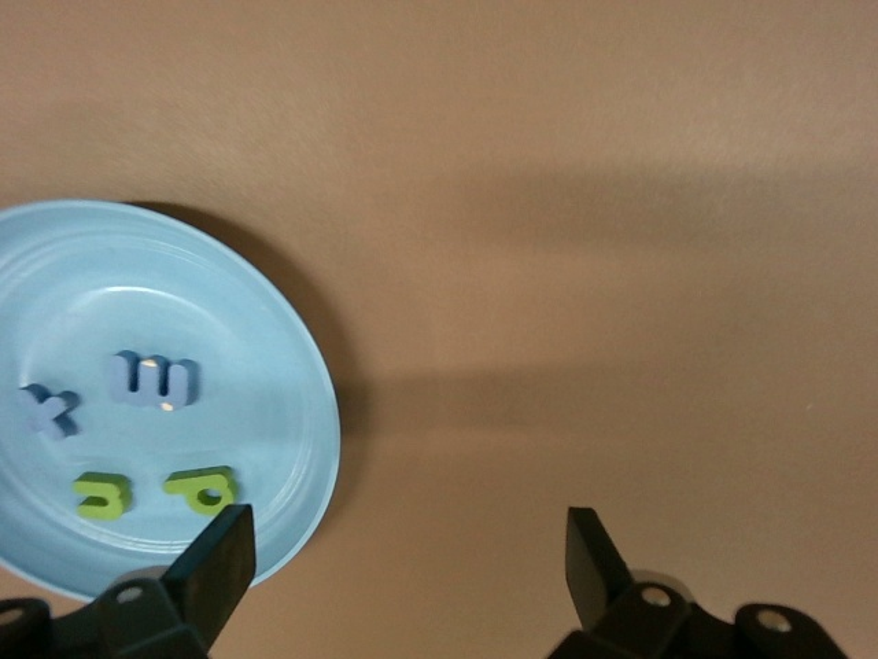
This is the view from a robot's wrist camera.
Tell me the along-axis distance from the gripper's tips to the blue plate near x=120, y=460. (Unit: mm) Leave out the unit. 99
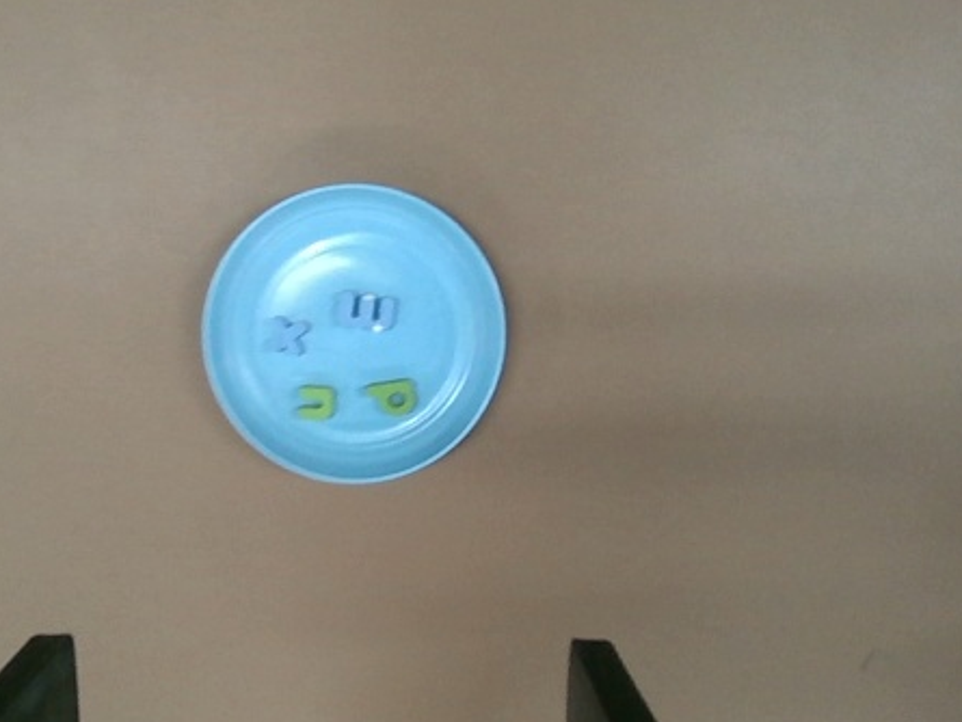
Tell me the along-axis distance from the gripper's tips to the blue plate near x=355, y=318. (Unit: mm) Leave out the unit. 412
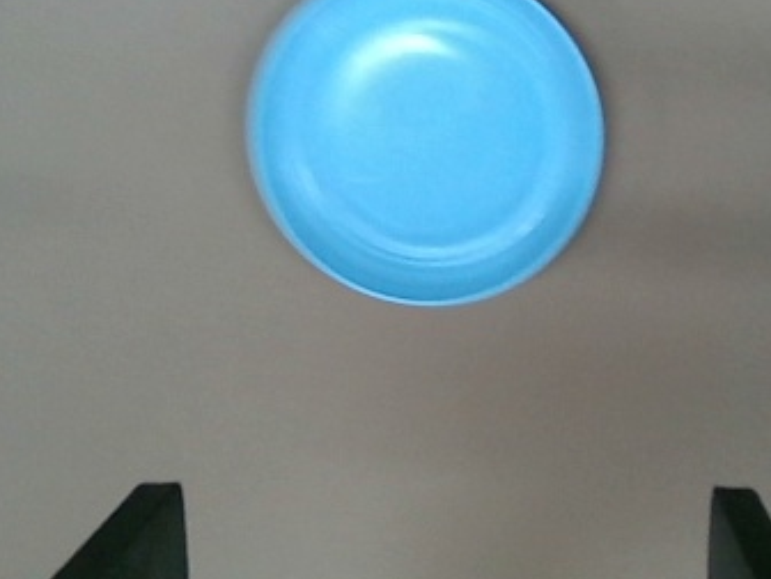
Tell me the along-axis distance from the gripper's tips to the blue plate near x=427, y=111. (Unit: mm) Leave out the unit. 368
